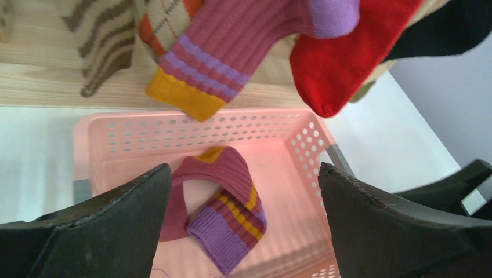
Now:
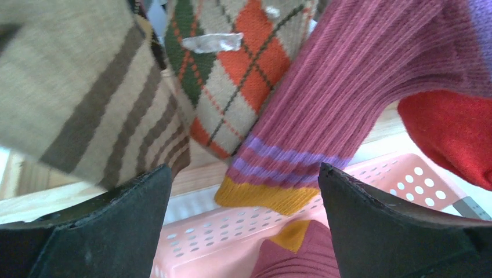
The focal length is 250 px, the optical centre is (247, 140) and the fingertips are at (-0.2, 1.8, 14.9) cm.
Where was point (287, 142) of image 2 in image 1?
[207, 45]
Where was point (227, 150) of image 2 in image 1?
[164, 47]
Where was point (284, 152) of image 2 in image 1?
[203, 54]
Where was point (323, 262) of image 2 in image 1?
[229, 172]
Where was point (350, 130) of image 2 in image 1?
[249, 51]
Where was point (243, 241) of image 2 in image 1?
[170, 155]
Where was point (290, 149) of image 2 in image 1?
[208, 53]
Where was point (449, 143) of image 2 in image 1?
[307, 80]
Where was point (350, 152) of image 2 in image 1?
[248, 70]
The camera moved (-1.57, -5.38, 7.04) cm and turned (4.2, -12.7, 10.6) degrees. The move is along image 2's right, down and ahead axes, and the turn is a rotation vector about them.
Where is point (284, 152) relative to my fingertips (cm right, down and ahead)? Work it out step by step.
Same point in image 1: (203, 54)
Lens distortion: small
Corrected for the turn = (203, 54) rotated by (-4.2, 12.7, -10.6) degrees = (246, 80)
Parallax in y = 80 − 152 = -72 px
Pixels from centre = 80 − 140 = -60 px
Depth = (focal length × move down − pixels from centre × move ahead) / parallax = (250 × (-5.38) − (-60) × 7.04) / (-72) = (-1345 − (-422.4)) / (-72) = -922.6 / (-72) = 12.8 cm
Right of the camera = (x − centre x) × depth / focal length = (284 − 247) × 12.8 / 250 = 1.9 cm
Down from the camera = (y − centre y) × depth / focal length = (152 − 140) × 12.8 / 250 = 0.6 cm
Offset = (right, down, depth) − fingertips = (1.9, 0.6, 12.8) − (-0.2, 1.8, 14.9) = (2.1, -1.2, -2.1) cm
Would the fingertips close on that exact spot? no
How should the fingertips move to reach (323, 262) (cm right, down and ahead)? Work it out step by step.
Same point in image 1: (229, 172)
Lens distortion: small
Corrected for the turn = (229, 172) rotated by (-4.2, 12.7, -10.6) degrees = (293, 189)
Parallax in y = 189 − 262 = -73 px
Pixels from centre = 189 − 140 = 49 px
Depth = (focal length × move down − pixels from centre × move ahead) / parallax = (250 × (-5.38) − 49 × 7.04) / (-73) = (-1345 − 344.96) / (-73) = -1689.96 / (-73) = 23.2 cm
Right of the camera ≈ 7.2 cm
Down from the camera ≈ 11.5 cm
Offset = (right, down, depth) − fingertips = (7.2, 11.5, 23.2) − (-0.2, 1.8, 14.9) = (7.4, 9.7, 8.3) cm
Would the fingertips close on that exact spot? no
